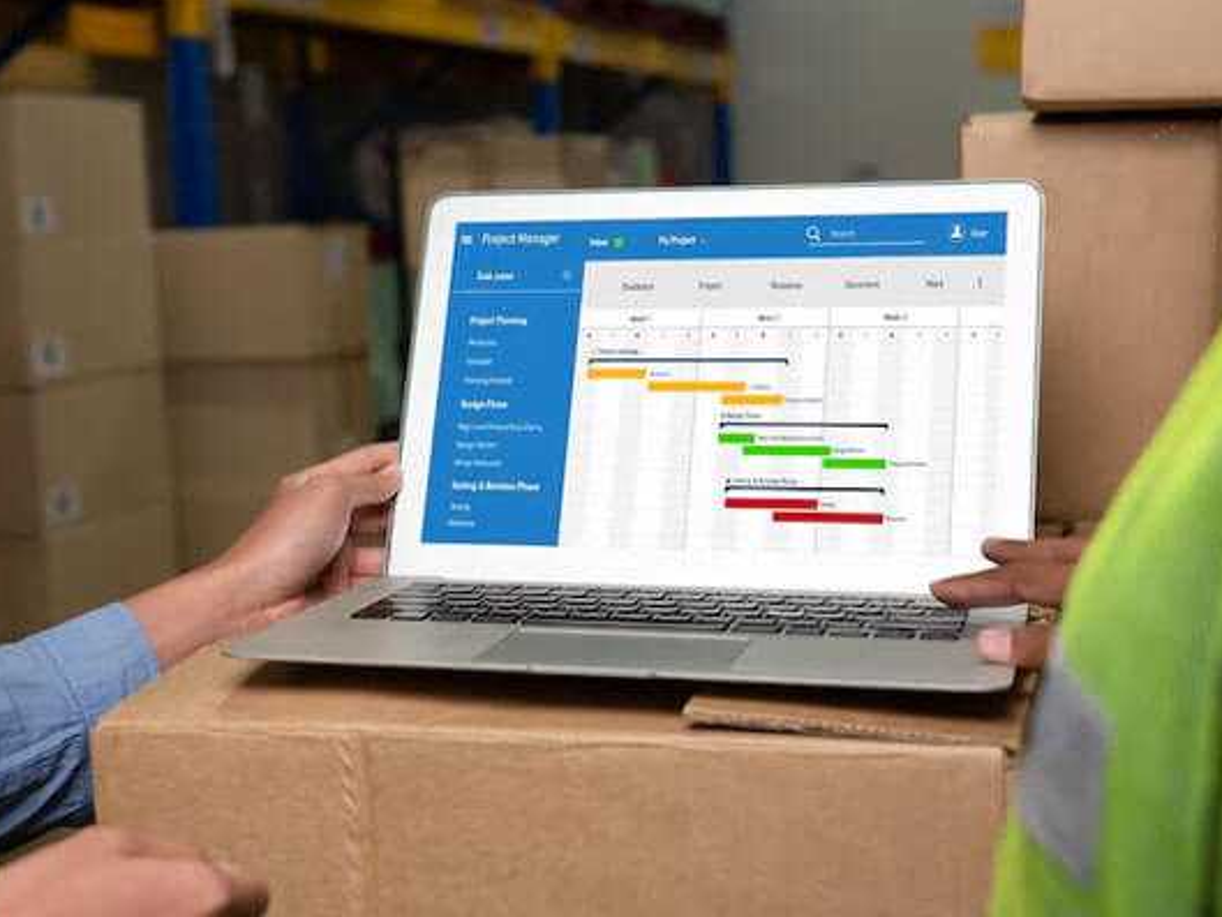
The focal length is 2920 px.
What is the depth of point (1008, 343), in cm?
143.0
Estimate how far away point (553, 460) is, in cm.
147.0
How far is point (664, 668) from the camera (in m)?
1.246
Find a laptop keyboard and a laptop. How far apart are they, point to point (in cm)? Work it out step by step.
Laptop keyboard: at (673, 610), depth ≈ 137.9 cm
Laptop: at (708, 440), depth ≈ 145.4 cm
Gap across the image ≈ 8.4 cm
Depth gap = 145.4 - 137.9 = 7.5 cm
Straight-line distance = √(gap across the image² + depth gap²) = √(8.4² + 7.5²) = 11.3 cm
